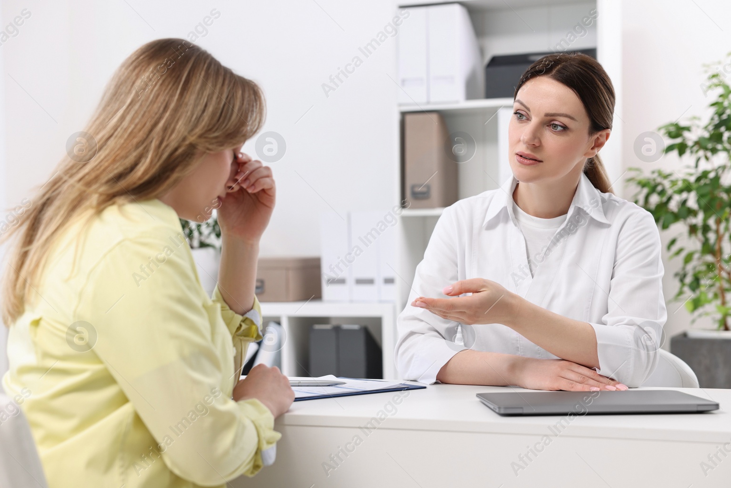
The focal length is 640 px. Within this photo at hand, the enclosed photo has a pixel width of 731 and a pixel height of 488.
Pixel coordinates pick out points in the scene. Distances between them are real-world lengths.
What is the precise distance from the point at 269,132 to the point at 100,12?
1.14 metres

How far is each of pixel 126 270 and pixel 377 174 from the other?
234 centimetres

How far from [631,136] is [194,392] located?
2.47 metres

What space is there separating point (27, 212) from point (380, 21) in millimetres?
2415

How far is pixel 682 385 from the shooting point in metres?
1.35

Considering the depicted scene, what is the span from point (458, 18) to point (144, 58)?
1.80 meters

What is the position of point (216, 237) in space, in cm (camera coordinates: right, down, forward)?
(-70, -3, 301)

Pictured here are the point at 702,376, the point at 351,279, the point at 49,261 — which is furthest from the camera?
the point at 351,279

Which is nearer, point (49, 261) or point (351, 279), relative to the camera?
point (49, 261)

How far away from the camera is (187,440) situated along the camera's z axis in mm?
722

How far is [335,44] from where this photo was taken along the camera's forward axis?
306 centimetres

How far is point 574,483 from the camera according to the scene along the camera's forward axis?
0.82 m

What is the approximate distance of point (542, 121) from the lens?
136cm

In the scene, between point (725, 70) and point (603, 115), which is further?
point (725, 70)

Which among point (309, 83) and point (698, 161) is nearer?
point (698, 161)

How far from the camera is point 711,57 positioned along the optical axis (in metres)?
2.67

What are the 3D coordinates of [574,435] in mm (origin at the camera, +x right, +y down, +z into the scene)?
(266, 244, 814)

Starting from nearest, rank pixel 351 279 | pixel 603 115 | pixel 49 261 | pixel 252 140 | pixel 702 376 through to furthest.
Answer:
pixel 49 261 < pixel 603 115 < pixel 702 376 < pixel 351 279 < pixel 252 140

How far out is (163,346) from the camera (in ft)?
2.31

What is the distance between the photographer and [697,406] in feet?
2.87

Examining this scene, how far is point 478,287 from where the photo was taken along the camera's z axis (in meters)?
1.03

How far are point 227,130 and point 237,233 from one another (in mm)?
288

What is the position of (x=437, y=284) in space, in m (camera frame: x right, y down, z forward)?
(0.16, 0.09, 1.43)
